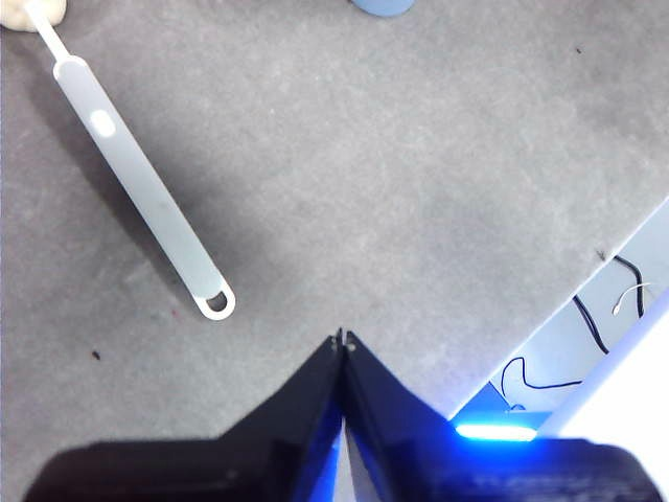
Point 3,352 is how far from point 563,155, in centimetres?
Around 36.3 centimetres, point to point.
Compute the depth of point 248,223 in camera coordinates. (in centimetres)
Looks like 28.1 centimetres.
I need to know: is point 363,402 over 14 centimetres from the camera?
no
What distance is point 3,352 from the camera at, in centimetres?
It's roughly 23.9 centimetres from the lens.
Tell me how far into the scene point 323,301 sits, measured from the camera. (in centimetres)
Approximately 27.8 centimetres.
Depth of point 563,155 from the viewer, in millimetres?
I'd estimate 340 millimetres.
